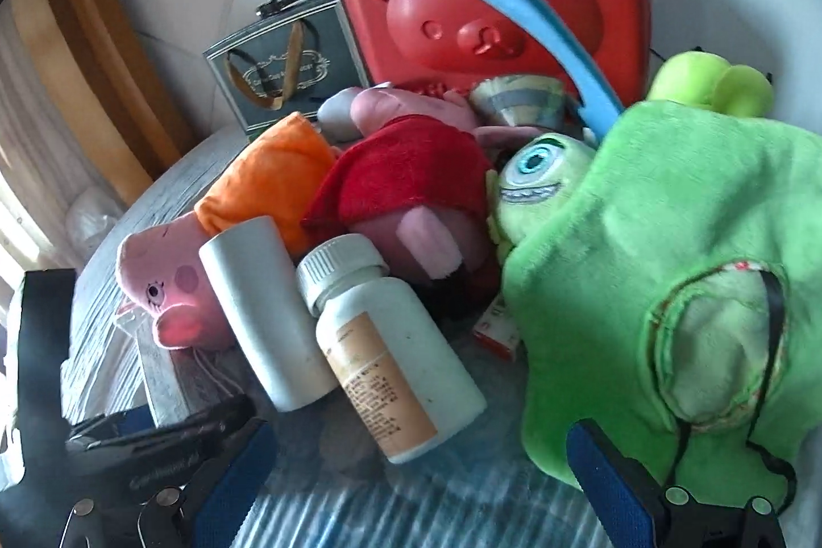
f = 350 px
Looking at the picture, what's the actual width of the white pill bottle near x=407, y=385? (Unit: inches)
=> roughly 1.9in
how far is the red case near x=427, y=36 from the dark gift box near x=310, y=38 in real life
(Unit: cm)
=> roughly 17.1cm
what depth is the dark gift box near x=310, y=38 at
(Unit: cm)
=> roughly 30.1cm
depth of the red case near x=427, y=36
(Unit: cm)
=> roughly 23.7cm
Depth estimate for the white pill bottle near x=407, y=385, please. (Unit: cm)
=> roughly 13.2cm
